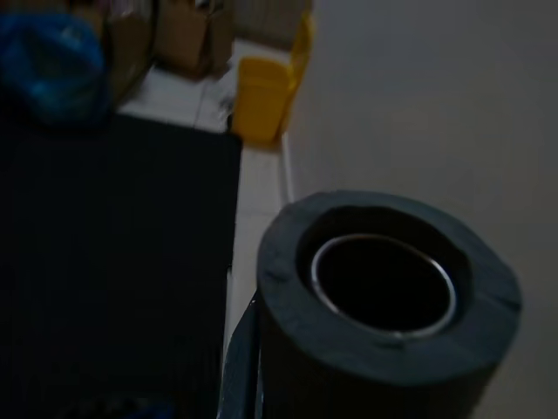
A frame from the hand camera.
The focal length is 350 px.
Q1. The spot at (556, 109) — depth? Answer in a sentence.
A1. Along the camera's viewing axis, the spot at (556, 109) is 29.0 centimeters out.

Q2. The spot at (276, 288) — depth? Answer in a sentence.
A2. Along the camera's viewing axis, the spot at (276, 288) is 7.1 centimeters out.

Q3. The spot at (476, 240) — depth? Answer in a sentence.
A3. Along the camera's viewing axis, the spot at (476, 240) is 7.4 centimeters out.

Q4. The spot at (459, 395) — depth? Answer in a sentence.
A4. Along the camera's viewing axis, the spot at (459, 395) is 6.2 centimeters out.

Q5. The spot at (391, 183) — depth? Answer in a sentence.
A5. Along the camera's viewing axis, the spot at (391, 183) is 51.1 centimeters out.

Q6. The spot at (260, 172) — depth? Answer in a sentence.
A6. Along the camera's viewing axis, the spot at (260, 172) is 117.8 centimeters out.

